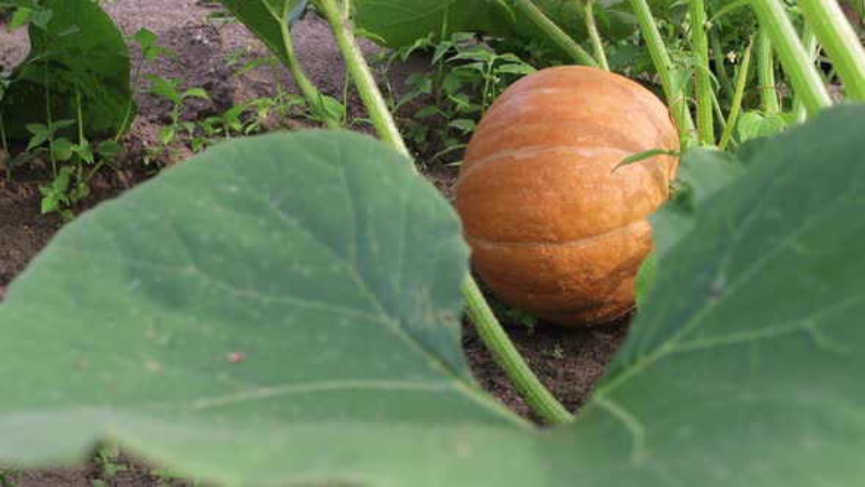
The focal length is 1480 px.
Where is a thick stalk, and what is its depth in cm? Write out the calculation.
Pixel: (512, 358)
Edges: (464, 286), (557, 423)
Apparent size = sqrt((557 - 464)**2 + (423 - 286)**2) = 166 px
True size ~ 14.0 cm
Depth = focal length * true size / apparent size = 1480 * 14.0 / 166 = 124.8 cm
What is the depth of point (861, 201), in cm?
84.5
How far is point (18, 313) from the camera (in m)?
0.876
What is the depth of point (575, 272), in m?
1.463
